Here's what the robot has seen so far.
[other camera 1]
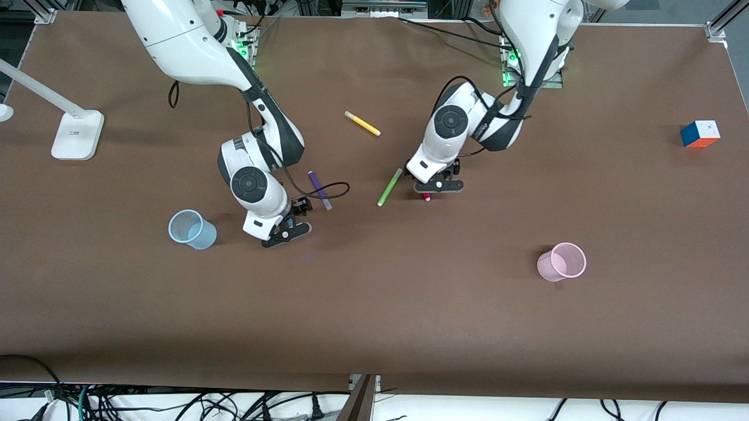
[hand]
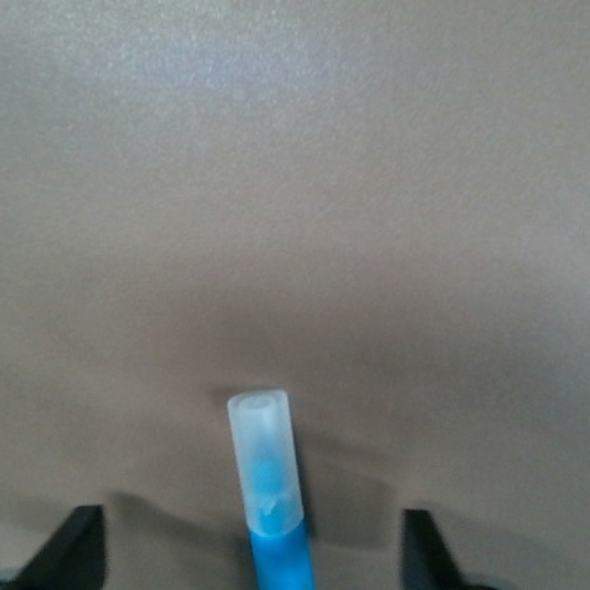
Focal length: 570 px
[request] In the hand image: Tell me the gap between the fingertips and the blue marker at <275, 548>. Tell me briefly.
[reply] About 1.4 centimetres.
